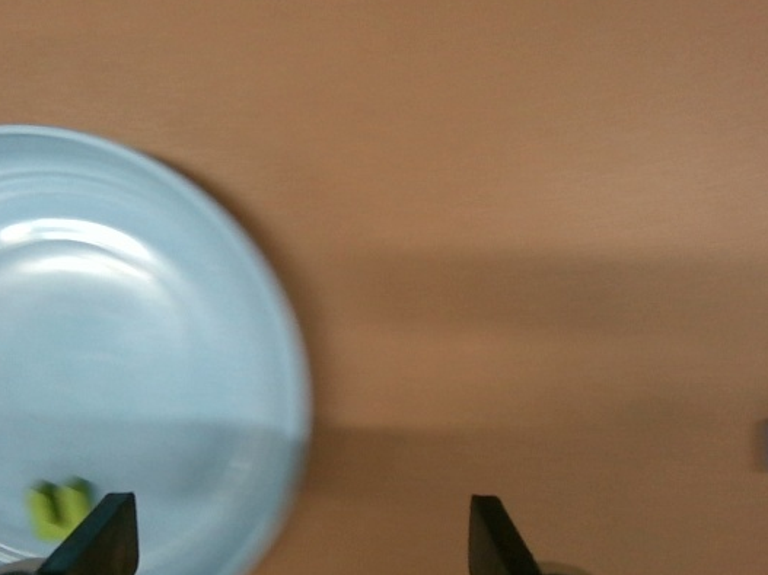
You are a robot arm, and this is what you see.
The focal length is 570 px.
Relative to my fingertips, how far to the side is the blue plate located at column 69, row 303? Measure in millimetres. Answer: That's 97 mm to the left.
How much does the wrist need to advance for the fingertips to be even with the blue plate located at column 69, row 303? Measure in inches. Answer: It's 2.6 in.
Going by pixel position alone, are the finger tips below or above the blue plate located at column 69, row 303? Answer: The finger tips appear below the blue plate located at column 69, row 303 in the image.
